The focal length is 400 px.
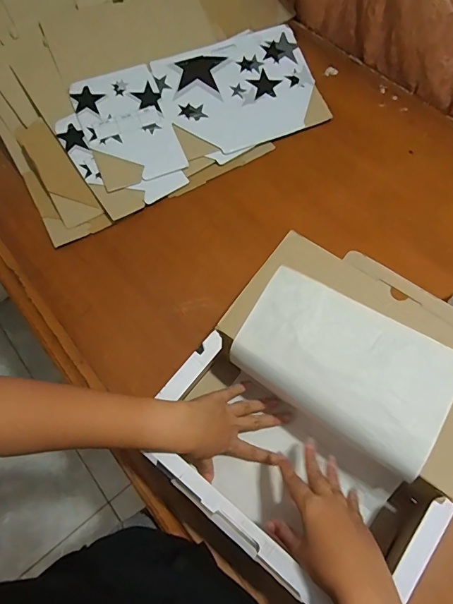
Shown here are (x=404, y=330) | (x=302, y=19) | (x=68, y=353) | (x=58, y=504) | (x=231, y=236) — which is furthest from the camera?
(x=58, y=504)

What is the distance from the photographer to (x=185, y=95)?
2.248 ft

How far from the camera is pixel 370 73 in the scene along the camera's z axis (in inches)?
29.89

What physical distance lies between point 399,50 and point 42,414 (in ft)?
2.617

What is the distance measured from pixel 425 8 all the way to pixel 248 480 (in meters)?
0.741

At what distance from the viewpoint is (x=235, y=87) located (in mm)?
696

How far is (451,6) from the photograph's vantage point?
0.605 meters

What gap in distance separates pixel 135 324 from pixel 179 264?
0.355 feet

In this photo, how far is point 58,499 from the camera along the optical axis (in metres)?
1.123

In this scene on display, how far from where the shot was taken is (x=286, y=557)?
345mm

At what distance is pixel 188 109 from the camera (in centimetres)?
68.2

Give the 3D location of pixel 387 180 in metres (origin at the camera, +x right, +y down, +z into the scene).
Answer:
(0.258, -0.195, 0.640)

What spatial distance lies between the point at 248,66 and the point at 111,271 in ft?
1.436

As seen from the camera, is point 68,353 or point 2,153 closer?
point 68,353

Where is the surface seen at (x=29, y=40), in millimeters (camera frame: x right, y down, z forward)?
(-326, -434, 664)

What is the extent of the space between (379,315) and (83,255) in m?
0.435

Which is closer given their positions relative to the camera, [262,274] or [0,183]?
[262,274]

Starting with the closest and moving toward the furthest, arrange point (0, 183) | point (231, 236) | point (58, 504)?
1. point (231, 236)
2. point (0, 183)
3. point (58, 504)

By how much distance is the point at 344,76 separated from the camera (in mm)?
758

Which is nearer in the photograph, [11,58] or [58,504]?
[11,58]

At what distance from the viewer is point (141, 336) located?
558mm

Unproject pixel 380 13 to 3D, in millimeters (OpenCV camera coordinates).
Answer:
(266, -499, 690)

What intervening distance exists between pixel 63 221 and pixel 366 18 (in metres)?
0.652
